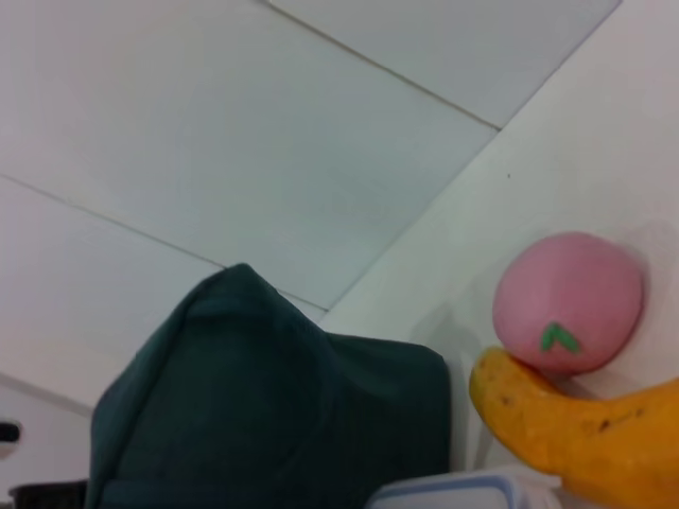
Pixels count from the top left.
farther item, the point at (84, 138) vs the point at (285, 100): The point at (84, 138).
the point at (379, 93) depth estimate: 558 millimetres.
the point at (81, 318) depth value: 1008 millimetres.
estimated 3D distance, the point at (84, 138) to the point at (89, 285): 310 millimetres.
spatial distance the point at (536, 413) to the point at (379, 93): 341 millimetres.
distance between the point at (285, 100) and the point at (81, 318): 606 millimetres.
